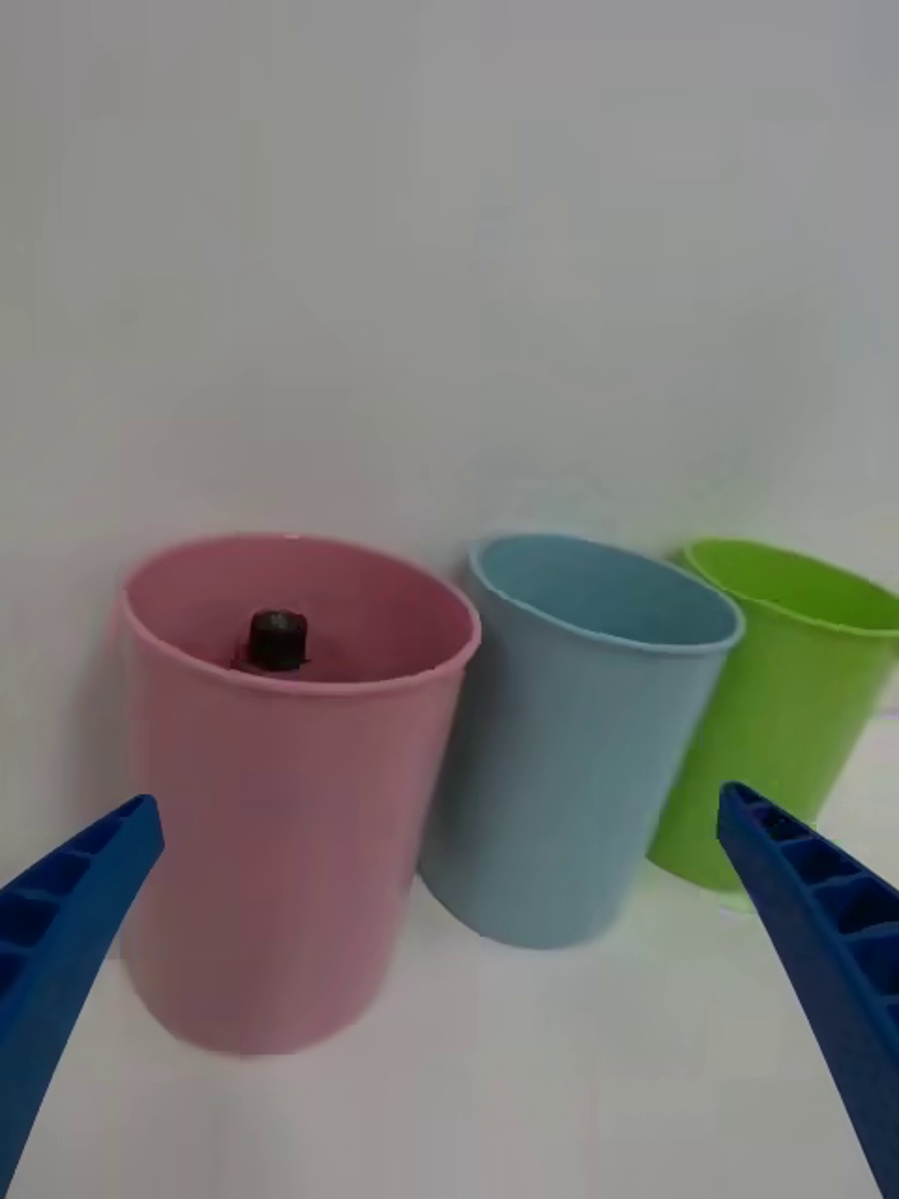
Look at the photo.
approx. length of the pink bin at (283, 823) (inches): 10.5
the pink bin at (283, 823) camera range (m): 0.305
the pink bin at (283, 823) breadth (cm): 14.2
